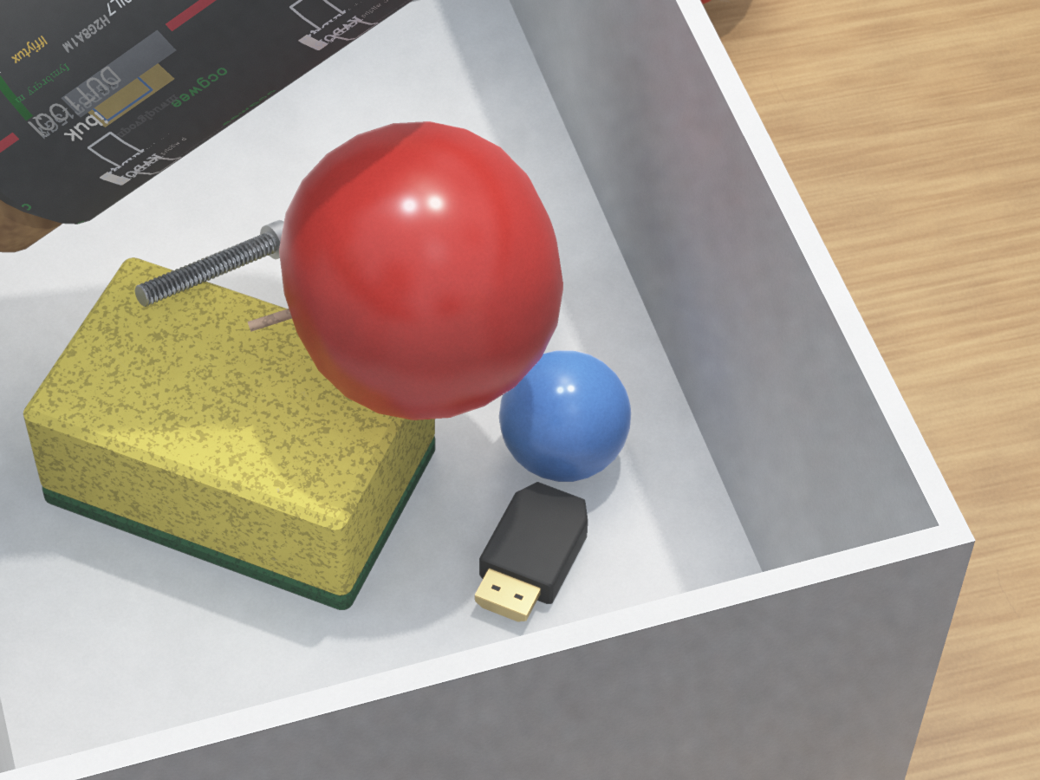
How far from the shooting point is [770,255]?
54.3 centimetres

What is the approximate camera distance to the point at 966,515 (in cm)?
62.5

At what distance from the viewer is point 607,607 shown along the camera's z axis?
60.3 centimetres

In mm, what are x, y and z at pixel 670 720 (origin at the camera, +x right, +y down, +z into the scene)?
(31, 68, 496)

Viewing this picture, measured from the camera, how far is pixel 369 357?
1.790 ft

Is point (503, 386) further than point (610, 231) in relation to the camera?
No

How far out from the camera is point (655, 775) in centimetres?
51.4

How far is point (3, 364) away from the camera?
0.646 m

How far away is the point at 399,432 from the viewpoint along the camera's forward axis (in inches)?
23.29

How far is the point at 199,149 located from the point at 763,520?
206 millimetres

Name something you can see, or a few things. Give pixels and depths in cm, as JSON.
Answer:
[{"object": "sponge", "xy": [222, 440], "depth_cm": 58.4}, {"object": "plug", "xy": [531, 550], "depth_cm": 60.2}]

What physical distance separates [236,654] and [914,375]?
0.198 meters

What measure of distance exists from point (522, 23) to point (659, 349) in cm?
12.7

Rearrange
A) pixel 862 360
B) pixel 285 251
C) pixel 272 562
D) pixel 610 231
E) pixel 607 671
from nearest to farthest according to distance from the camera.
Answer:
pixel 607 671
pixel 862 360
pixel 285 251
pixel 272 562
pixel 610 231

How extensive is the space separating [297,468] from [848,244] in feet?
0.610

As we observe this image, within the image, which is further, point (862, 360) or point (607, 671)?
point (862, 360)

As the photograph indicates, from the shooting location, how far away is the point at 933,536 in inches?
18.76

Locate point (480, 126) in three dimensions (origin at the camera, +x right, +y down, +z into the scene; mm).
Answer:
(-11, -76, 701)
